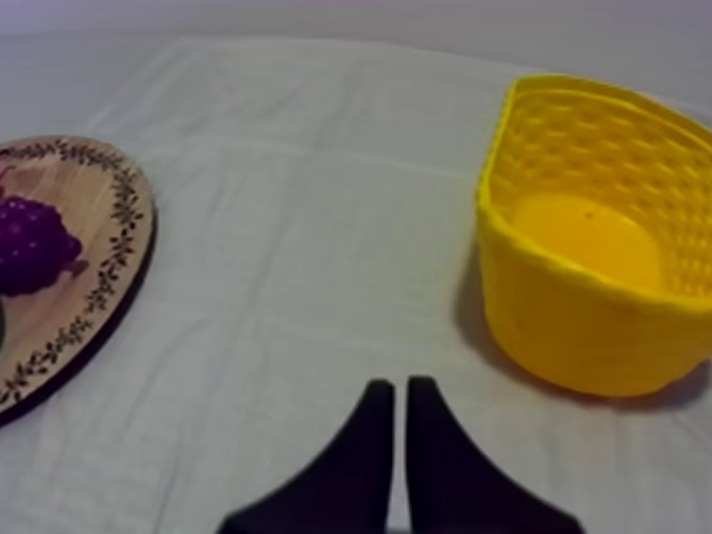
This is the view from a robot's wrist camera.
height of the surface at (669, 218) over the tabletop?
~2.6 centimeters
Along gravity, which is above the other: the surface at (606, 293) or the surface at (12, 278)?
the surface at (606, 293)
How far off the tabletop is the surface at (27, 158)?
~0.0 centimeters
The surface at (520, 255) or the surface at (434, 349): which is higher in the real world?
the surface at (520, 255)
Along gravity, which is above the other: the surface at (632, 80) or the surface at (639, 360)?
the surface at (639, 360)
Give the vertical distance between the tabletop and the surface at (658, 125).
~8.7 centimeters
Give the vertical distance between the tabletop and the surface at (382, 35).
~1.5 centimeters
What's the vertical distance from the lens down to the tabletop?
~26.3 centimeters
